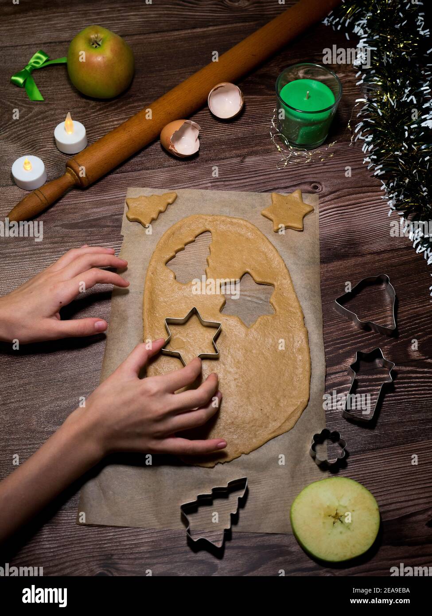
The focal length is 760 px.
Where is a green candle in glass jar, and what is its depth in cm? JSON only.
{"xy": [305, 111], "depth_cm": 72.7}
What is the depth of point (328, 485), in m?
0.64
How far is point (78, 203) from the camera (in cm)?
75.3
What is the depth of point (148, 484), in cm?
65.4
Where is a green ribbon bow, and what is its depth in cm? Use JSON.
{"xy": [29, 69], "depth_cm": 80.4}
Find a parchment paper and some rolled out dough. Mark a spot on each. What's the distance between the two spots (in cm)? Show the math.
Parchment paper: at (261, 465), depth ≈ 66.1 cm
Rolled out dough: at (243, 350), depth ≈ 69.9 cm
Difference across the image ≈ 9.9 cm
Depth difference = 69.9 - 66.1 = 3.8 cm
Straight-line distance = √(difference across the image² + depth difference²) = √(9.9² + 3.8²) = 10.6 cm
